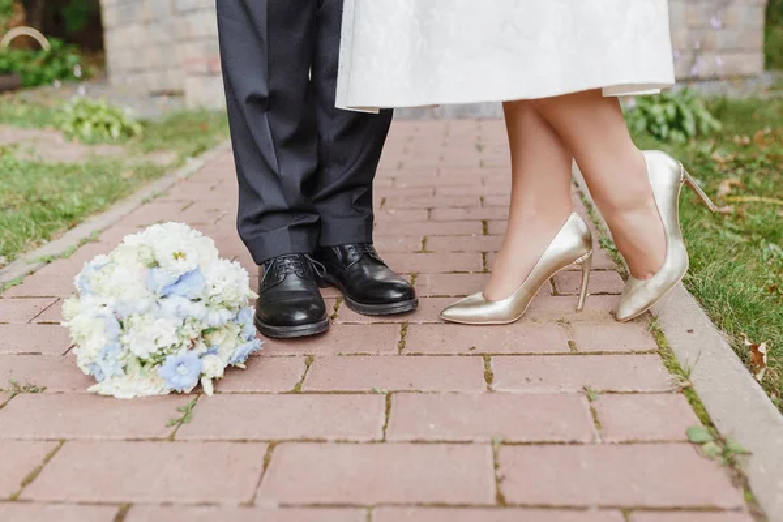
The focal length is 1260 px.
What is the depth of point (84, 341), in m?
1.382
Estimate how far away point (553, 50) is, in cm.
131.8
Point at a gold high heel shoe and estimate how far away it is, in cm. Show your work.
Location: (675, 243)
Edges: (640, 315), (677, 161)
Size in pixels = √((677 - 640)² + (315 - 161)²) = 158 px
Physical size ≈ 18.5 cm
Distance from the camera = focal length · physical size / size in pixels = 1260 · 18.5 / 158 = 147.5 cm
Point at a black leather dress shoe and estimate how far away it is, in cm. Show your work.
Location: (366, 279)
Edges: (317, 249), (413, 309)
Size in pixels = √((413 - 317)² + (309 - 249)²) = 113 px
Physical size ≈ 14.1 cm
Distance from the camera = focal length · physical size / size in pixels = 1260 · 14.1 / 113 = 157.2 cm
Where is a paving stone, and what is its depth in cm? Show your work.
Location: (150, 473)
Edges: (25, 488), (260, 470)
Size in pixels = √((260 - 25)² + (488 - 470)²) = 236 px
Physical size ≈ 22.8 cm
Distance from the camera = focal length · physical size / size in pixels = 1260 · 22.8 / 236 = 121.7 cm
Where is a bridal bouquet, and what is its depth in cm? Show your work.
Location: (159, 315)
Edges: (71, 336), (251, 291)
Size in pixels = √((251 - 71)² + (336 - 291)²) = 186 px
Physical size ≈ 20.5 cm
Distance from the camera = focal length · physical size / size in pixels = 1260 · 20.5 / 186 = 138.9 cm
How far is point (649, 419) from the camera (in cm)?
127.7
